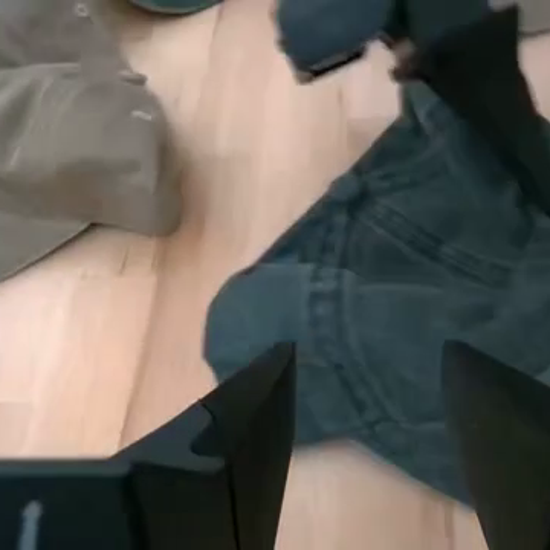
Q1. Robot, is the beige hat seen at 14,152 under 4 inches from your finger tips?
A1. no

